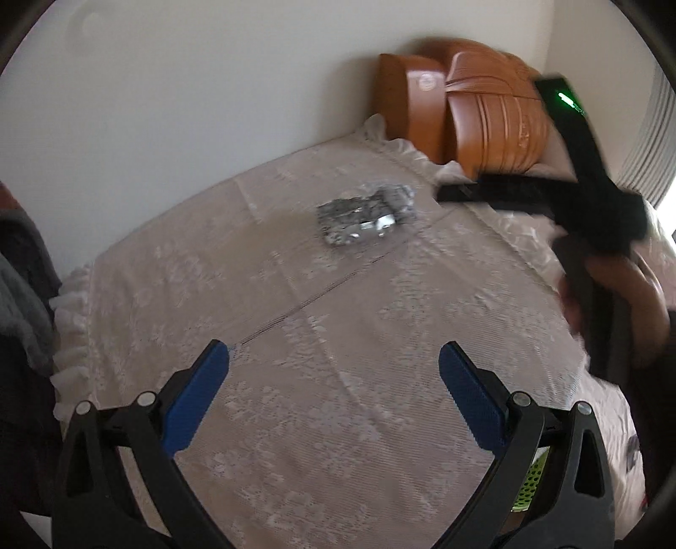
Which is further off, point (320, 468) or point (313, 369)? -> point (313, 369)
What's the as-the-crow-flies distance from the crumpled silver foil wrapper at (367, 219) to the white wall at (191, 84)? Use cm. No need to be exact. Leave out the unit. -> 33
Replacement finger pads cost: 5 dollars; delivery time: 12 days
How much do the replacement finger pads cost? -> 5 dollars.
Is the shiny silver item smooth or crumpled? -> Crumpled.
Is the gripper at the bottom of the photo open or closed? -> It is open.
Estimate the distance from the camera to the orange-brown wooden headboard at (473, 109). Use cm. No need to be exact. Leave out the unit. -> 50
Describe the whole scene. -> A pale, floral-patterned lace cover with ruffled edges is spread over what looks like a bed, with a crumpled shiny silver item lying on it. An orange-brown padded piece stands at the far end by a pale wall. On the right a hand holds a black device with a small green light, and two gripper fingers with blue pads reach in from the bottom.
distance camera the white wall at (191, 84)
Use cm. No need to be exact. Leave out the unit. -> 27
